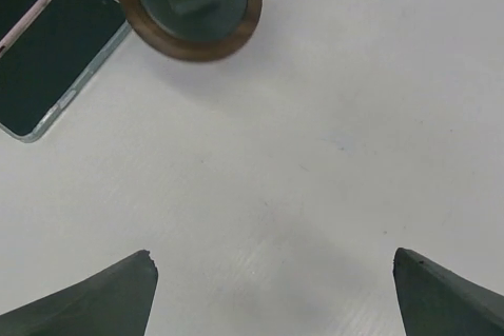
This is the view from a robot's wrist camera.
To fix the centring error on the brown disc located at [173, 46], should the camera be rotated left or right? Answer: left
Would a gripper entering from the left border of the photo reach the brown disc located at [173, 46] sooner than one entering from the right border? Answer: yes
